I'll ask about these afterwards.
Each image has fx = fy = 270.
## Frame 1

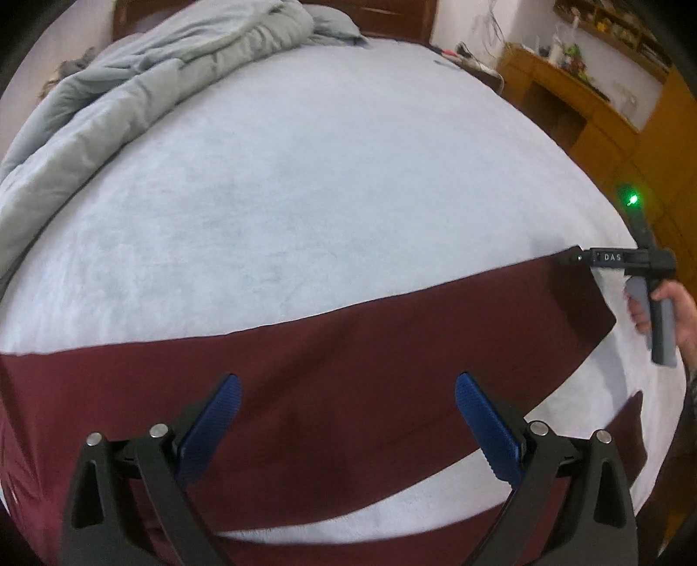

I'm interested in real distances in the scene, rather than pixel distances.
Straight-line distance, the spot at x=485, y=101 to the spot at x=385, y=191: 65.2 centimeters.
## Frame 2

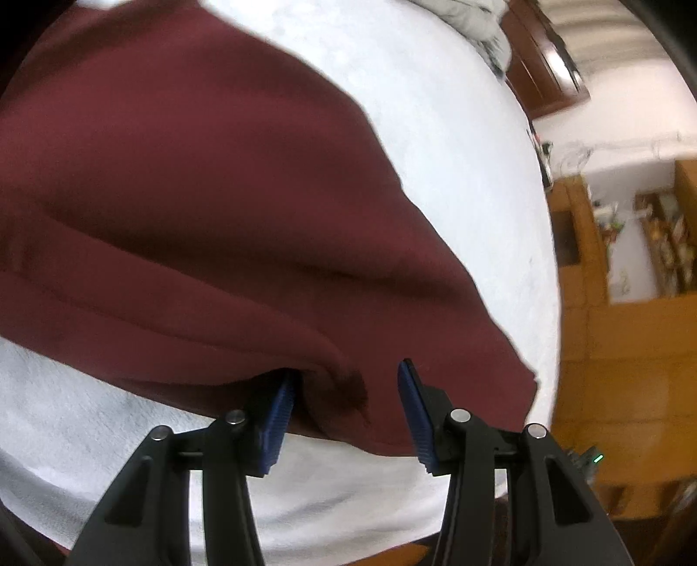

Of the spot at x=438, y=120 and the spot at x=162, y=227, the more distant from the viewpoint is the spot at x=438, y=120.
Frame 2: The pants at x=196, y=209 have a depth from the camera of 9.5 centimeters.
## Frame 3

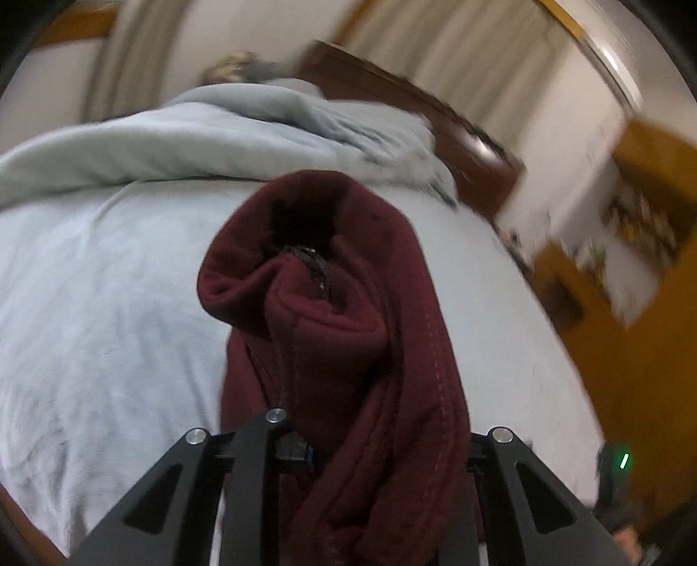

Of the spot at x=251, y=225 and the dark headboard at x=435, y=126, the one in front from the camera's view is the spot at x=251, y=225.
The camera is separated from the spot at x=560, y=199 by 162.7 centimeters.
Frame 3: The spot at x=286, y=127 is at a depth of 70.6 centimeters.
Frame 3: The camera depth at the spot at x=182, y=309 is 25.3 centimeters.
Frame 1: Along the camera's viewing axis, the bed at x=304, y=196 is 29.7 centimeters out.
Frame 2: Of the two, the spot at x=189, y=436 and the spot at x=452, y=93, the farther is the spot at x=452, y=93.
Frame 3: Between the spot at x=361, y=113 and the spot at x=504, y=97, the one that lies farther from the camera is the spot at x=504, y=97.
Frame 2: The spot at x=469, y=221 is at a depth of 25.5 centimeters.
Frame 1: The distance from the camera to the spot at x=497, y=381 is 19.9 centimeters.
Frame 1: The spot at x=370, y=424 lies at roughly 17.9 centimeters from the camera.
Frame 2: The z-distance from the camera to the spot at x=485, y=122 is 40.7 centimeters.
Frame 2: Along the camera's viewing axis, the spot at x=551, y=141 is 127.7 centimeters out.
